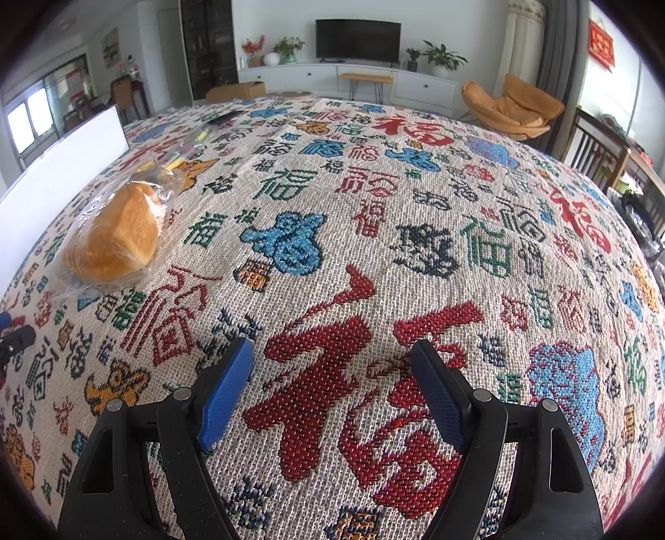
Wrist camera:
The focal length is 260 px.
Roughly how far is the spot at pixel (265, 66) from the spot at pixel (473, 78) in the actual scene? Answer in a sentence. The distance from the spot at pixel (265, 66) to the spot at pixel (473, 78) is 219.9 cm.
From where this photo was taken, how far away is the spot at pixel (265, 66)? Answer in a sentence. The spot at pixel (265, 66) is at a depth of 208.1 cm.
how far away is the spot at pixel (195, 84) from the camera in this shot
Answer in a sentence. In camera coordinates, the spot at pixel (195, 84) has a depth of 231.9 cm.
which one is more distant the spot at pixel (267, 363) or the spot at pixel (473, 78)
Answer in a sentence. Comparing how far the spot at pixel (267, 363) and the spot at pixel (473, 78) are from the camera, the farther is the spot at pixel (473, 78).
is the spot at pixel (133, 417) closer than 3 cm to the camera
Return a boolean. False
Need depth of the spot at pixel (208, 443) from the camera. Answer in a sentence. The image puts the spot at pixel (208, 443) at a depth of 5.7 cm.
